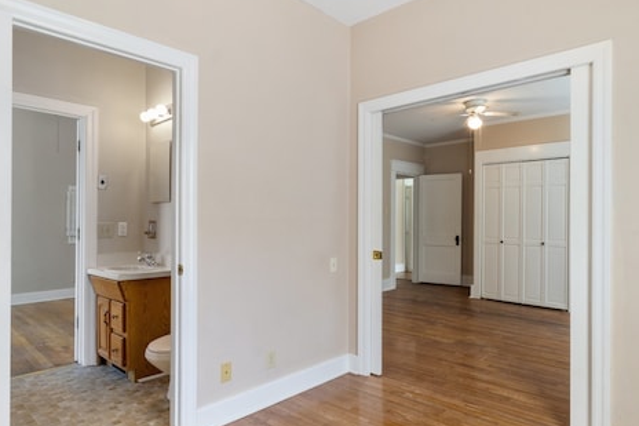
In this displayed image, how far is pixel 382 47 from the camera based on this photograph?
3.15 m

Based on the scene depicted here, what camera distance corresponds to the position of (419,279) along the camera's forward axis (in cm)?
795

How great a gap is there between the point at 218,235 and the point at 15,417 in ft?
5.55

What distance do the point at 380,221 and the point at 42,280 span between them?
5394 mm

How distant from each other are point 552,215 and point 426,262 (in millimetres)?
2633

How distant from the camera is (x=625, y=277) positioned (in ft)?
6.81

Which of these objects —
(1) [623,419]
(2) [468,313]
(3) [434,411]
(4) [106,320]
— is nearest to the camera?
(1) [623,419]

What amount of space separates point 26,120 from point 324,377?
561cm

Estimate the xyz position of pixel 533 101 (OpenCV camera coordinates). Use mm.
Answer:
(2615, -1359, 5148)

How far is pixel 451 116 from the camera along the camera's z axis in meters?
5.96

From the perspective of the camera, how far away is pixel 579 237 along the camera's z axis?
7.28 ft

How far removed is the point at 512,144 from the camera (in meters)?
6.08

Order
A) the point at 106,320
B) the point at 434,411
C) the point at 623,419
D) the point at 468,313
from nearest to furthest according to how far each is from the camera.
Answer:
the point at 623,419 < the point at 434,411 < the point at 106,320 < the point at 468,313

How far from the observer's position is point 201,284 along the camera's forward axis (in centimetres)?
237

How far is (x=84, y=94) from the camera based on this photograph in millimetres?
3473

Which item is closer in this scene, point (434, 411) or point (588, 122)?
point (588, 122)

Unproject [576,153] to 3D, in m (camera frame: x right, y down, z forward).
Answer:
(1.37, -0.31, 2.24)

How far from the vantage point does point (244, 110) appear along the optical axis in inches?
103

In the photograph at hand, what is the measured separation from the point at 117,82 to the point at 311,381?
2957 millimetres

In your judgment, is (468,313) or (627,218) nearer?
(627,218)

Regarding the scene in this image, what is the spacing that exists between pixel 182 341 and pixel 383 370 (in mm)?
1725

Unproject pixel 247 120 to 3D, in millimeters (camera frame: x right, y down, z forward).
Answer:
(-448, -570, 2626)

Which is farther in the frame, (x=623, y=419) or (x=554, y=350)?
(x=554, y=350)
